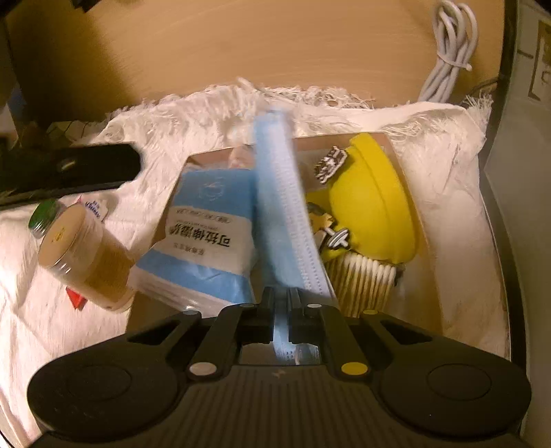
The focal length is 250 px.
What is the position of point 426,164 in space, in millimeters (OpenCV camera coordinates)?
(151, -68, 229)

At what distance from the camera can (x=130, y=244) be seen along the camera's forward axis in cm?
28.3

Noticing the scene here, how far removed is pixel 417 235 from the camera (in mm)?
150

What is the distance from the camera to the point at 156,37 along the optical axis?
0.239 meters

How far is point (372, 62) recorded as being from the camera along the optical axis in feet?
0.763

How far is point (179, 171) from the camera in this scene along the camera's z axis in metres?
0.326

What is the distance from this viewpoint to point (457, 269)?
16.8 centimetres

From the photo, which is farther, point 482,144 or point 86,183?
point 482,144

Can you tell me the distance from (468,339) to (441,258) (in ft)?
0.231

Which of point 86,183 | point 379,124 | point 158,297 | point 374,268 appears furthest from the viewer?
point 379,124

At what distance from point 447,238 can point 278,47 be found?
26.7cm

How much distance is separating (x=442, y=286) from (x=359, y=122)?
196mm

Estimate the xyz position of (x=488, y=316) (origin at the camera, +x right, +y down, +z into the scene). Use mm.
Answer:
(165, 68, 145)

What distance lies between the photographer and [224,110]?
0.894ft

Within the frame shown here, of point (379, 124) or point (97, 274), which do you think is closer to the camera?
point (97, 274)

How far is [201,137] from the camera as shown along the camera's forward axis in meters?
0.304

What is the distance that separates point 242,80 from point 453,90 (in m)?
0.256

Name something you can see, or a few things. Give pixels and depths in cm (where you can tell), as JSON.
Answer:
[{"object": "tan lid", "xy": [62, 234], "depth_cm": 16.5}, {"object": "white fringed cloth", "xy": [447, 193], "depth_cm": 19.3}, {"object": "blue-and-white packet", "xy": [206, 237]}, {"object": "pink shallow box", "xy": [418, 272], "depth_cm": 14.7}, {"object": "blue pleated face mask", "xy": [282, 206]}]
